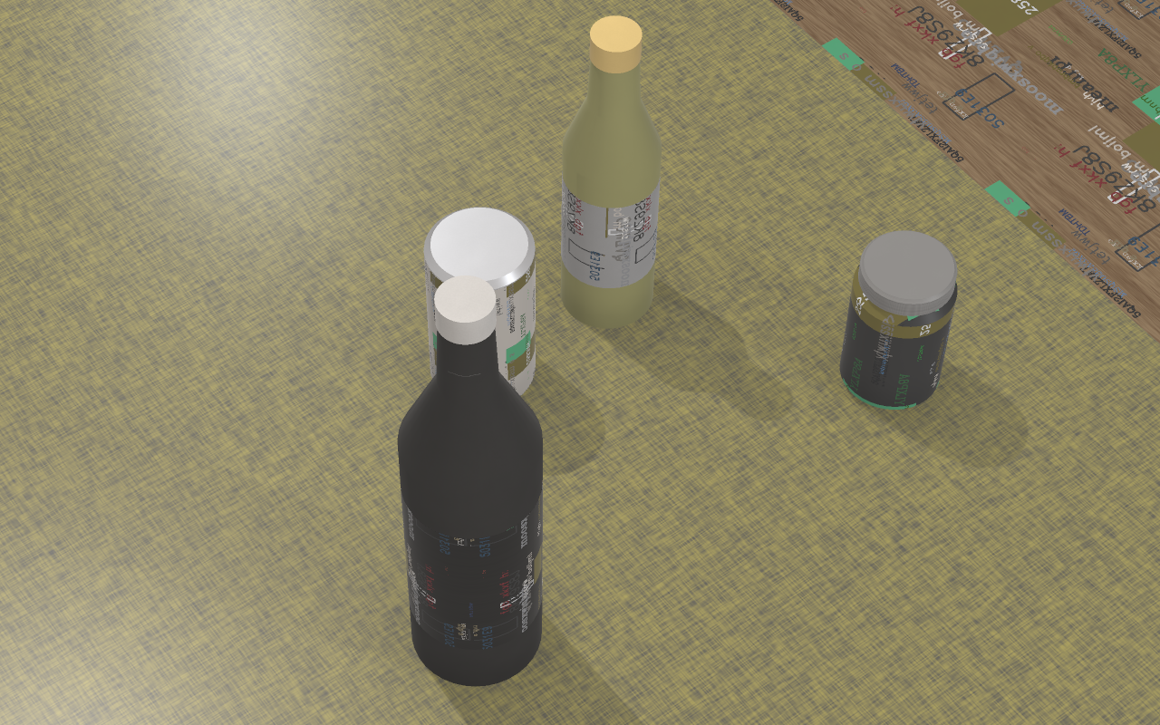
[INFO] the jar at 899,320 depth: 1.46m
[INFO] larger camera distance the bottle at 472,502 or pixel 1047,91: Pixel 1047,91
[INFO] estimated 3D distance, the bottle at 472,502 to the jar at 899,320: 0.33m
[INFO] sensor-to-pixel 21,661 distance: 1.41m
[INFO] viewer distance to pixel 238,412: 1.52m
[INFO] nearer of pixel 509,302 and pixel 455,319: Pixel 455,319
[INFO] measured distance pixel 455,319 to pixel 238,412: 0.38m
